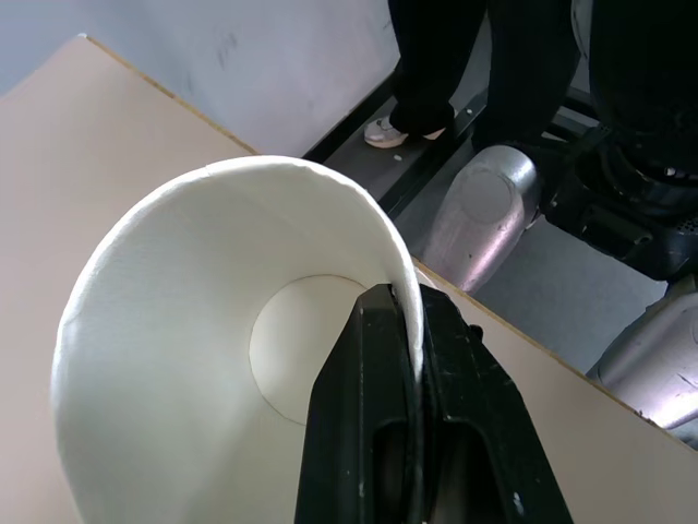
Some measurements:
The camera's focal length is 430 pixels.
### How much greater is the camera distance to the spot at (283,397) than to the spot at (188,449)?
That's about 3 centimetres.

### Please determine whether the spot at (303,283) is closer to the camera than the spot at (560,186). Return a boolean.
True

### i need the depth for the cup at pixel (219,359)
About 13 centimetres from the camera.

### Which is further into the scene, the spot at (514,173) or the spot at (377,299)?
Farther: the spot at (514,173)

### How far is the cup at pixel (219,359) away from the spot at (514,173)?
roughly 33 centimetres

